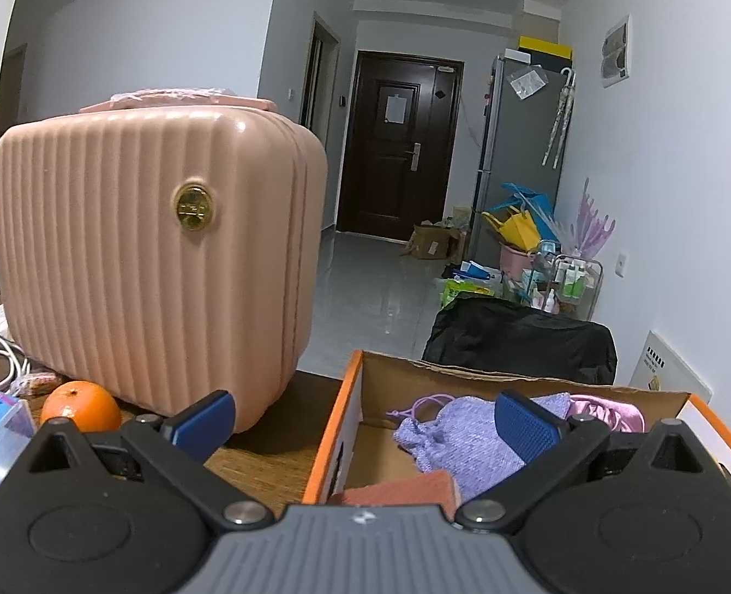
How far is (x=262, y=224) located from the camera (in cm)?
22.7

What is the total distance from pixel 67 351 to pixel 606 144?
7.072 feet

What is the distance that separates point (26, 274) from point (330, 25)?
145.11 inches

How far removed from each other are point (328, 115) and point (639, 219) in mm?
2985

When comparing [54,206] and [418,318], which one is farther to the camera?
[418,318]

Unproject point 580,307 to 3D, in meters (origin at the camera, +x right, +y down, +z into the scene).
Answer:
(1.020, 0.051, 1.755)

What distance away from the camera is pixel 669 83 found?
1.02 m

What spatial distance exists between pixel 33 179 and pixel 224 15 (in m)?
2.56

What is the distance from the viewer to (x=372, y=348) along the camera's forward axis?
83.64 inches

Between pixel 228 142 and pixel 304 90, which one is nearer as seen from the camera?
pixel 228 142

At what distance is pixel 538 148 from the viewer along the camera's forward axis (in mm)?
2410

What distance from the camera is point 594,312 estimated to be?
163.4cm

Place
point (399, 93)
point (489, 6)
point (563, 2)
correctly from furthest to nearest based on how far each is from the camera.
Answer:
point (399, 93), point (489, 6), point (563, 2)

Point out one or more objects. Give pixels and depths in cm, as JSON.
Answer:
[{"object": "knitted lilac drawstring pouch", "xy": [455, 436], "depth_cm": 25.0}, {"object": "orange", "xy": [80, 407], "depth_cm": 21.5}, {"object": "wooden counter", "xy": [258, 452], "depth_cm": 28.0}, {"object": "ribbed pink vanity case", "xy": [149, 267], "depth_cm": 23.4}, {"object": "cardboard box", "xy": [346, 413], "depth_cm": 24.5}]

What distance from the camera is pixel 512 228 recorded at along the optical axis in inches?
88.57

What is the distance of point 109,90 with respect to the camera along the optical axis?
7.556 feet

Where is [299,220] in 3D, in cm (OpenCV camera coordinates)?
(-4.5, -5.2, 27.4)

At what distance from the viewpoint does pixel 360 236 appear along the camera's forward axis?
4473 mm
